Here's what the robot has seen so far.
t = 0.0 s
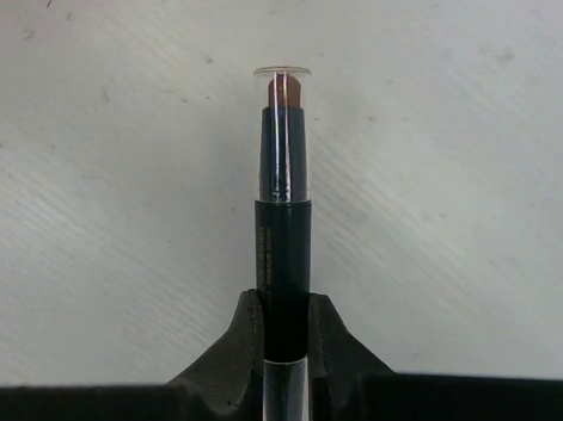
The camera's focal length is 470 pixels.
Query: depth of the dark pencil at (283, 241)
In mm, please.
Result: 131 mm.
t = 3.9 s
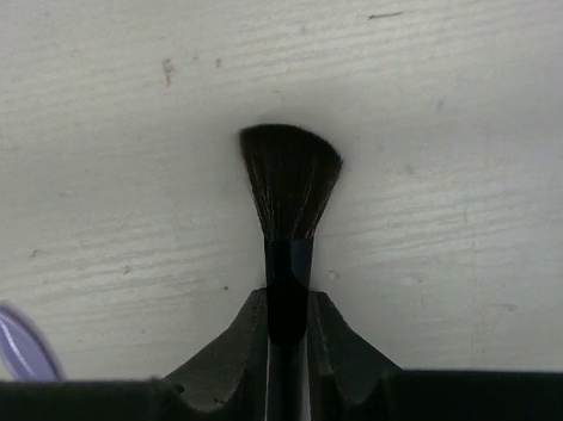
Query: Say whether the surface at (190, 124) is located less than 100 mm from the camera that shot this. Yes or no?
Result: No.
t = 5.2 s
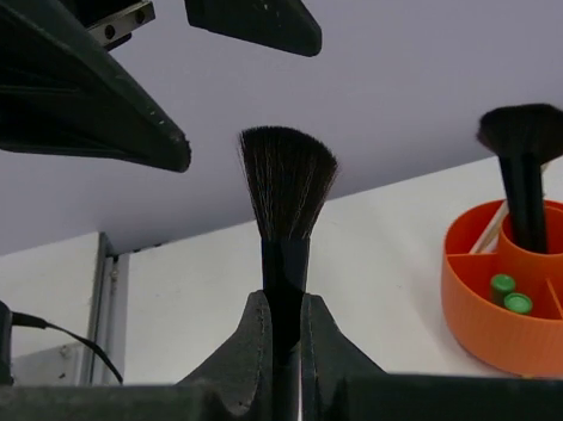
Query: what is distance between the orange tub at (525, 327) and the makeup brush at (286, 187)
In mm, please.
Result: 289 mm.
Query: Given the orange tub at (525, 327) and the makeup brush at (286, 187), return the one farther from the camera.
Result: The orange tub.
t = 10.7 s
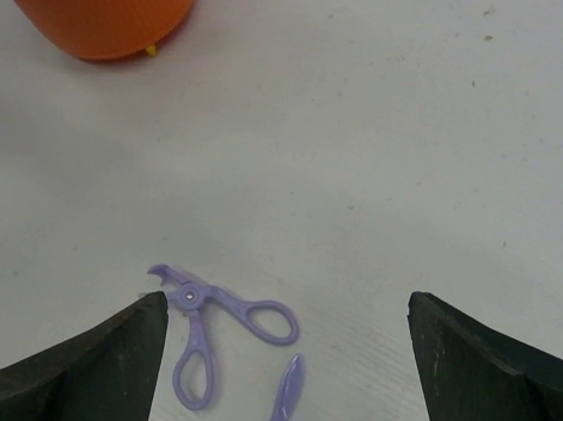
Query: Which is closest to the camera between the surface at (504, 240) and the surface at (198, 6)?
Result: The surface at (504, 240).
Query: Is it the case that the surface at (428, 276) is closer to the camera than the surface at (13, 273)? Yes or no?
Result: Yes.
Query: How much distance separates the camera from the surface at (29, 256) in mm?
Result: 346 mm.
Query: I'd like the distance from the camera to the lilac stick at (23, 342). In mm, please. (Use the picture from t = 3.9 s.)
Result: 154 mm.
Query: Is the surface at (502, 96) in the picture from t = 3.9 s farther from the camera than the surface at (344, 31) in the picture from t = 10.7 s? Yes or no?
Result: No.
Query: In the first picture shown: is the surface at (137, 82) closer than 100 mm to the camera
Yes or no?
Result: No.
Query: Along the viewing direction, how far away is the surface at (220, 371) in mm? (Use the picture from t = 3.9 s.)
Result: 84 mm.
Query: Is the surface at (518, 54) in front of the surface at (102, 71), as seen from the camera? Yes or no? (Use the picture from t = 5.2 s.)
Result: No.
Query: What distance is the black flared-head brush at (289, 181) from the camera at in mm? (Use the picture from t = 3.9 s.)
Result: 134 mm.
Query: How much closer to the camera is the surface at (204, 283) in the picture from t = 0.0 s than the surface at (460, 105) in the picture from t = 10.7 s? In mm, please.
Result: 173 mm.
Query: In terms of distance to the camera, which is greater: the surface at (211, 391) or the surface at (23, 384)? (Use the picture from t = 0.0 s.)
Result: The surface at (23, 384).
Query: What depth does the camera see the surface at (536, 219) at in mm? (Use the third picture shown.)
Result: 375 mm.
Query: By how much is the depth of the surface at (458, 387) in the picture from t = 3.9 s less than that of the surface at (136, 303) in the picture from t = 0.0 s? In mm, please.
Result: 140 mm.
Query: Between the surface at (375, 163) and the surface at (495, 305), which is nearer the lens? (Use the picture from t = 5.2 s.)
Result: The surface at (495, 305).
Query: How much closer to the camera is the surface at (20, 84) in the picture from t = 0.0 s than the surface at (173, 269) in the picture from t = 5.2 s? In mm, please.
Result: 418 mm.
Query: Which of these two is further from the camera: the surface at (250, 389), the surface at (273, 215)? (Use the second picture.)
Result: The surface at (273, 215).
